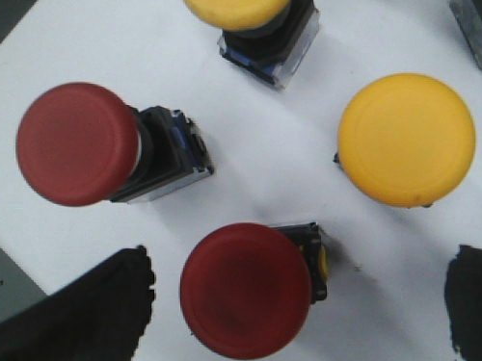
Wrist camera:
<question>Would a ruler show the red button located at (246, 284) as wider than 7.2 centimetres? Yes or no?</question>
<answer>No.</answer>
<question>depth from camera for the yellow button located at (407, 127)</question>
<answer>It's about 13.1 centimetres away.</answer>
<question>Jaw opening for the yellow button located at (407, 127)?</question>
<answer>About 3.7 centimetres, judging by the image.</answer>
<question>Please give distance of the yellow button located at (407, 127) from the red button located at (246, 284).</question>
<answer>The distance is about 6.3 centimetres.</answer>
<question>please estimate depth for the red button located at (246, 284)</question>
<answer>13.3 centimetres.</answer>
